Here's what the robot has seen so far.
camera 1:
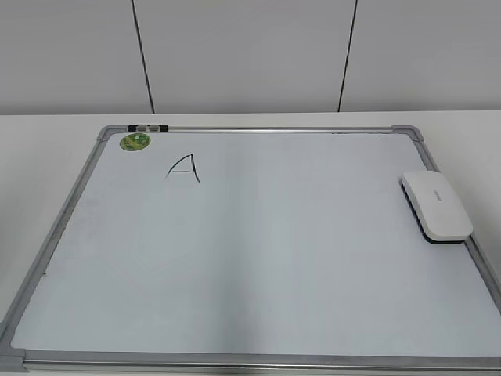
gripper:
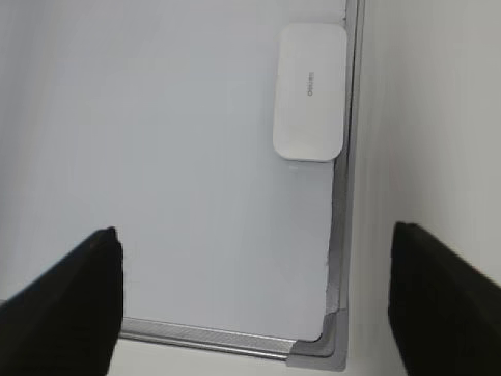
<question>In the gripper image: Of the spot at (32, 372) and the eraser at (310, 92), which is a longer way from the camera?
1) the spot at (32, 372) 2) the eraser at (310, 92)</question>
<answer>2</answer>
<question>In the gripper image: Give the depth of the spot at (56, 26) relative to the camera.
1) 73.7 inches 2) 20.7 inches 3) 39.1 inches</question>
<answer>2</answer>
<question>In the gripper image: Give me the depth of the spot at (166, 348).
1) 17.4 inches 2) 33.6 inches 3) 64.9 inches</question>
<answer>1</answer>
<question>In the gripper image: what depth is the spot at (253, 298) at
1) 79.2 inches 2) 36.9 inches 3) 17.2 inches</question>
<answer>3</answer>
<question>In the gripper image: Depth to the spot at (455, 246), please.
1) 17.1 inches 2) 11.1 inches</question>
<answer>1</answer>
